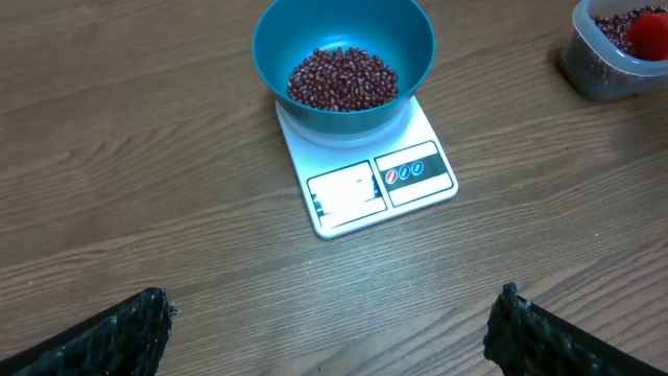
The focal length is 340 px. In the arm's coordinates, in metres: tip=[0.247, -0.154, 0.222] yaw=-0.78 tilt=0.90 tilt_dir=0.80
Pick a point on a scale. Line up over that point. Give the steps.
Scale: at (374, 173)
Going straight down, the gripper lands at: (333, 335)
Error right in the image ~ 0.039 m
Error up in the image ~ 0.151 m
Image right, in the arm's axes = (cos(yaw), sin(yaw)) = (cos(-0.78), sin(-0.78)) = (0.711, -0.703)
Image up, in the arm's axes = (-sin(yaw), cos(yaw)) = (0.703, 0.711)
Move = error right * image right + error up * image up = 0.039 * (0.711, -0.703) + 0.151 * (0.703, 0.711) = (0.134, 0.080) m
Target = tip + move = (0.247, -0.154) + (0.134, 0.080) = (0.381, -0.074) m
Length of the move = sqrt(0.134**2 + 0.080**2) = 0.156 m
Lined up before moving (within 0.02 m)? 0.156 >= 0.02, so no
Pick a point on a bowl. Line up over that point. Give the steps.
Bowl: at (383, 26)
Going straight down, the gripper lands at: (333, 335)
Error right in the image ~ 0.050 m
Error up in the image ~ 0.302 m
Image right, in the arm's axes = (cos(yaw), sin(yaw)) = (cos(-0.78), sin(-0.78)) = (0.711, -0.703)
Image up, in the arm's axes = (-sin(yaw), cos(yaw)) = (0.703, 0.711)
Move = error right * image right + error up * image up = 0.050 * (0.711, -0.703) + 0.302 * (0.703, 0.711) = (0.248, 0.180) m
Target = tip + move = (0.247, -0.154) + (0.248, 0.180) = (0.495, 0.026) m
Length of the move = sqrt(0.248**2 + 0.180**2) = 0.306 m
Lined up before moving (within 0.02 m)? 0.306 >= 0.02, so no
